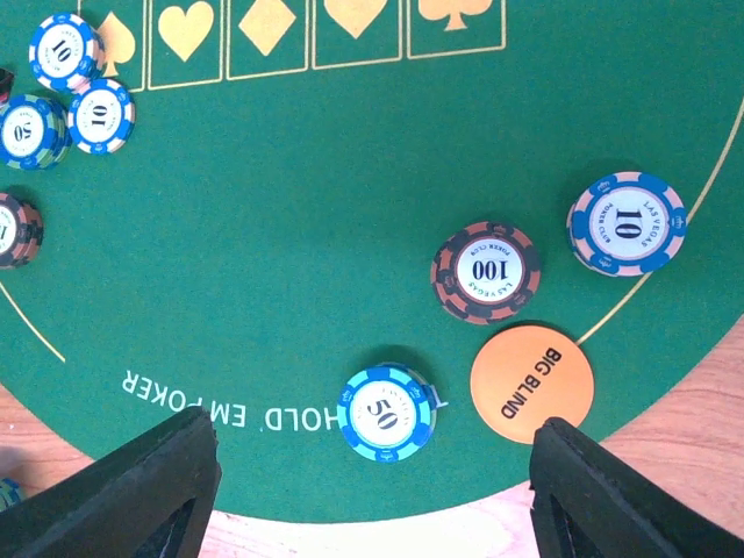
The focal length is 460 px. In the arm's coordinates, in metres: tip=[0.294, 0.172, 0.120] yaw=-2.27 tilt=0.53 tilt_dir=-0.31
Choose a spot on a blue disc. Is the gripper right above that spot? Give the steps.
Blue disc: at (384, 412)
Going straight down, the gripper lands at: (432, 364)
Offset right in the image ≈ -0.019 m
Offset up in the image ≈ -0.020 m
Image right, in the arm's axes = (cos(yaw), sin(yaw)) = (cos(-2.27), sin(-2.27)) = (-0.644, -0.765)
Image up, in the arm's axes = (-sin(yaw), cos(yaw)) = (0.765, -0.644)
Move = offset right × image right + offset up × image up = -0.019 × (-0.644, -0.765) + (-0.020) × (0.765, -0.644) = (-0.003, 0.027) m
Goal = tip + move = (0.294, 0.172) + (-0.003, 0.027) = (0.291, 0.199) m
Length of the move = √((-0.003)² + 0.027²) = 0.027 m
Lined up (within 0.02 m)? 0.027 ≥ 0.02, so no
